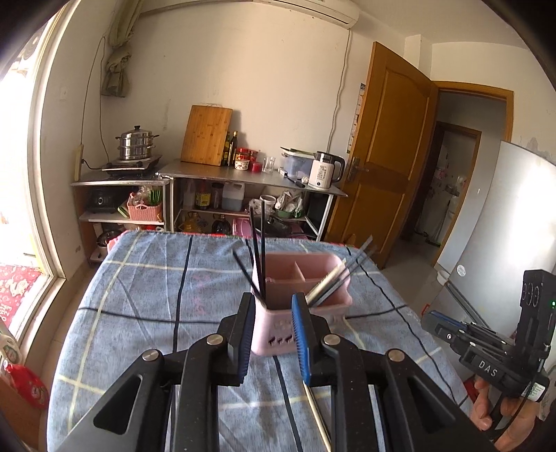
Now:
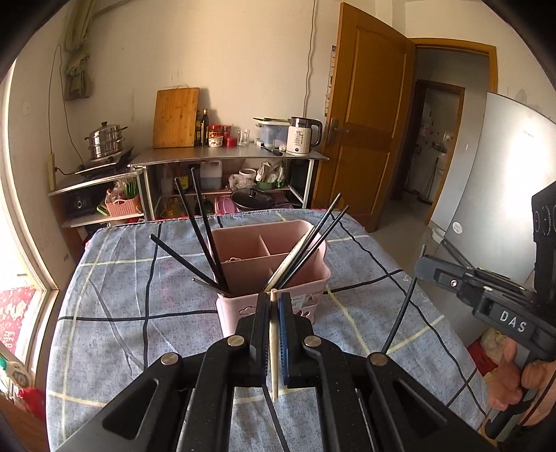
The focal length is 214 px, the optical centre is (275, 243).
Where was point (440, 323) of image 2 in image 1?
[437, 354]
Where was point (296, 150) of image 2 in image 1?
[318, 184]
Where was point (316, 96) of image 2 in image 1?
[341, 132]
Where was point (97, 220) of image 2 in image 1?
[115, 220]
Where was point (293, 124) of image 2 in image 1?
[317, 158]
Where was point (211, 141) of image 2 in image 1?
[237, 163]
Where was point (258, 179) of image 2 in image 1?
[277, 207]
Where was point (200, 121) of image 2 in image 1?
[229, 142]
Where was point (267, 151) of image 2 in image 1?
[290, 181]
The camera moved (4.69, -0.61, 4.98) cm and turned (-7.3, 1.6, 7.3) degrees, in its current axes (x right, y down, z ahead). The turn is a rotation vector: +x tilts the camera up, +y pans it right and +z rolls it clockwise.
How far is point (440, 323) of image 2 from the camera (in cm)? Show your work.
Match in image 1: (437, 354)
Lens distortion: too large to triangulate
Depth ≈ 32.1 cm
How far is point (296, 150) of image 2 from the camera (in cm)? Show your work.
Match in image 1: (318, 184)
Lens distortion: too large to triangulate
Depth ≈ 119.7 cm
